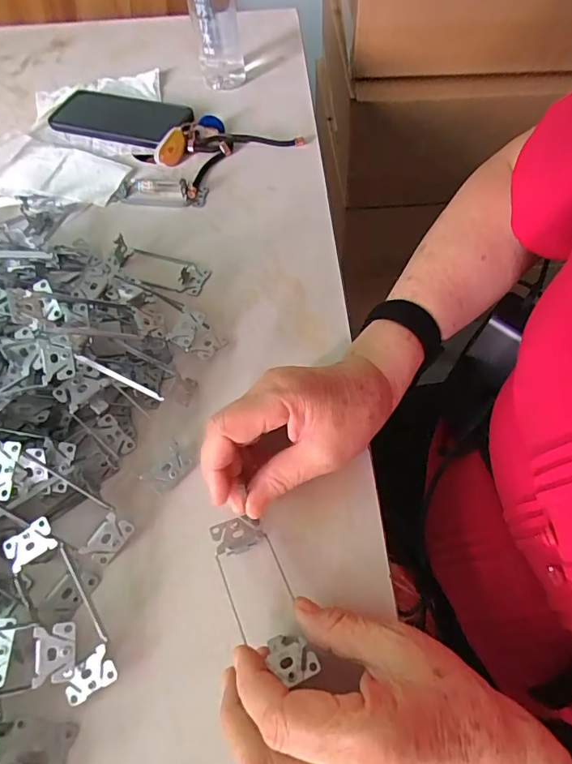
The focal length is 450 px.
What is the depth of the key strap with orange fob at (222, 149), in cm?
51.9
